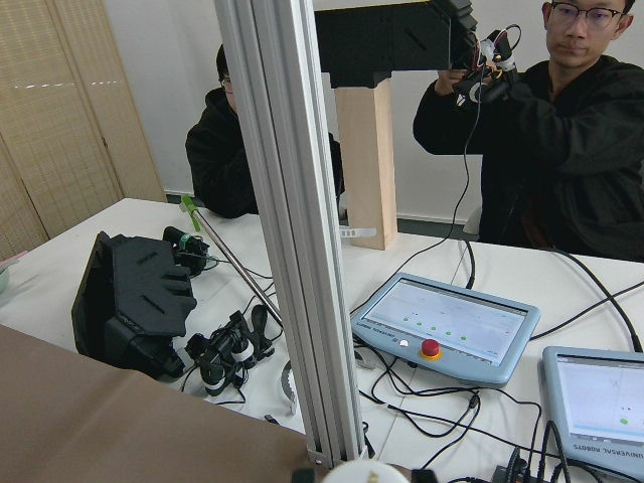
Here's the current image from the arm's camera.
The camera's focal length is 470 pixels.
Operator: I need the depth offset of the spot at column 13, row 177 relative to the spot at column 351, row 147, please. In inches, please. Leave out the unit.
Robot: 32.4
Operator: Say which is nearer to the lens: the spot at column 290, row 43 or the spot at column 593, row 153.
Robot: spot at column 290, row 43
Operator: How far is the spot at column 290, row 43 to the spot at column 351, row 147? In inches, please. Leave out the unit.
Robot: 29.1
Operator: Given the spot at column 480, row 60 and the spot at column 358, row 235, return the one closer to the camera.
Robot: spot at column 480, row 60
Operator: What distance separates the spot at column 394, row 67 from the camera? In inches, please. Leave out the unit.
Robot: 35.8
